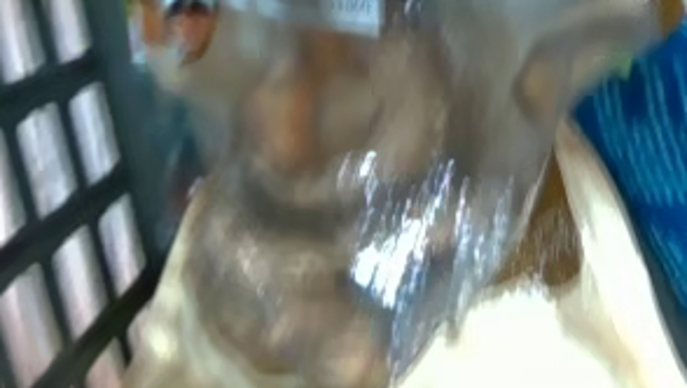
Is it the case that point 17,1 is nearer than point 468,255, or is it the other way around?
point 468,255

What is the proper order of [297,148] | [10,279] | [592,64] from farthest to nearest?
1. [10,279]
2. [297,148]
3. [592,64]

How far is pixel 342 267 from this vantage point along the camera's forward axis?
0.16 metres

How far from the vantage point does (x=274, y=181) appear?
0.16 metres

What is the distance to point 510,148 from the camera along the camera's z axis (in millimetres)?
140

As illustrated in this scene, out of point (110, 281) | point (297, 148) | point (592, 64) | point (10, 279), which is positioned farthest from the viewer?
point (110, 281)

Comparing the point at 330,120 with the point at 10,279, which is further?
the point at 10,279

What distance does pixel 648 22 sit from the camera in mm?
127

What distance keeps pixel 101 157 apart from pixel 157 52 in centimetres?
5.7

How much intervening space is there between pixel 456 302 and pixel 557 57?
53mm

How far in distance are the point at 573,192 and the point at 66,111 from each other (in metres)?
0.13

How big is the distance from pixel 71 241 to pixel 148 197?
0.04 metres

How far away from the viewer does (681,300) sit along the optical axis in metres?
0.22

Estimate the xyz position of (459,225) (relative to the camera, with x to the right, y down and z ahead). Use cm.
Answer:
(2.2, 0.6, 14.7)

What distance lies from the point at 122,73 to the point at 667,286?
177 mm

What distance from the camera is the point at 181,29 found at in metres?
0.17

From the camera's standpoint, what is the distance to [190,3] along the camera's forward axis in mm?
164

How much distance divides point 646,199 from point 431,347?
0.264ft

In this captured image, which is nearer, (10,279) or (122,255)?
(10,279)

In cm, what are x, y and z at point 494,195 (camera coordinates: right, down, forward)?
(2.9, 0.0, 14.3)

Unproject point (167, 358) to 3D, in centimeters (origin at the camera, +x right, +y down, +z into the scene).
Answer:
(-5.0, 4.6, 22.3)

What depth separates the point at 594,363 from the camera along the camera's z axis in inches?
6.43

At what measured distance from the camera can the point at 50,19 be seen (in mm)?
196
